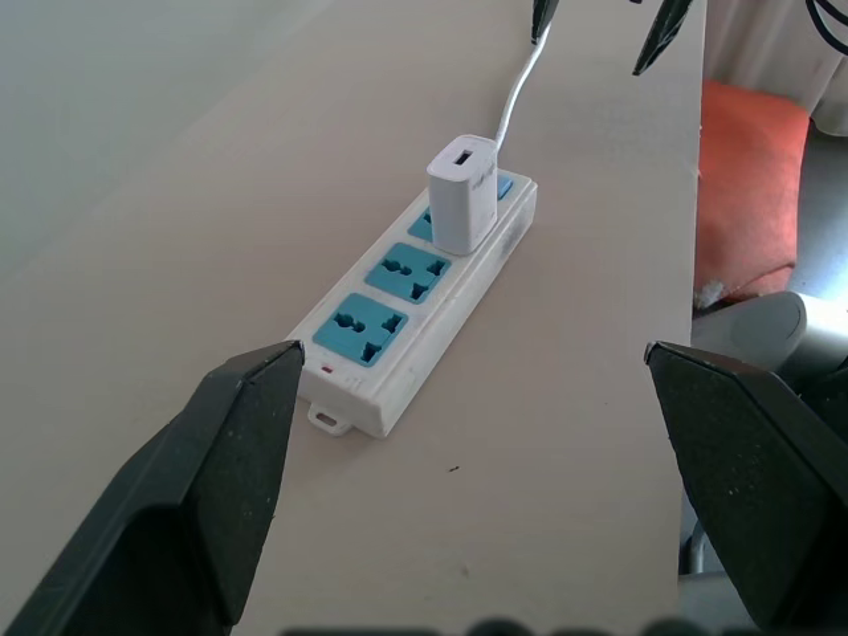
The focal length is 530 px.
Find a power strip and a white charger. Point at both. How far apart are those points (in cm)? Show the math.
Power strip: pixel (375, 337), depth ≈ 24.7 cm
White charger: pixel (464, 171), depth ≈ 24.2 cm
Gap in the image plane ≈ 8.7 cm
Depth gap = 24.7 − 24.2 = 0.5 cm
Straight-line distance = √(gap in the image plane² + depth gap²) = √(8.7² + 0.5²) = 8.7 cm
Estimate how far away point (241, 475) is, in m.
0.07
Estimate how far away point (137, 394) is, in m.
0.27
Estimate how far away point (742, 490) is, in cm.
7.3
